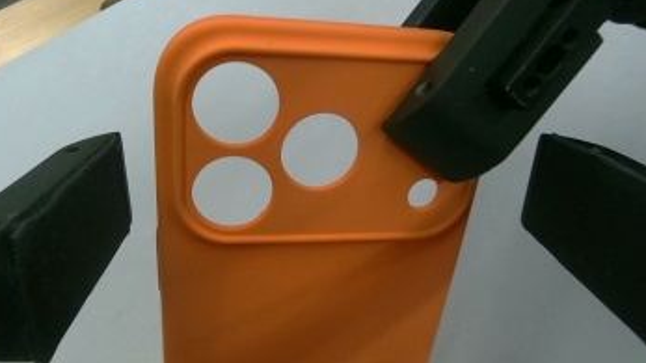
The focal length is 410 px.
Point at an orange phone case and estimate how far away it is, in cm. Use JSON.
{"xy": [311, 285], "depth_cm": 10.0}
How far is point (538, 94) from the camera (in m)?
0.07
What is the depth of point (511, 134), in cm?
7.8
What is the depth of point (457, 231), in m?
0.10
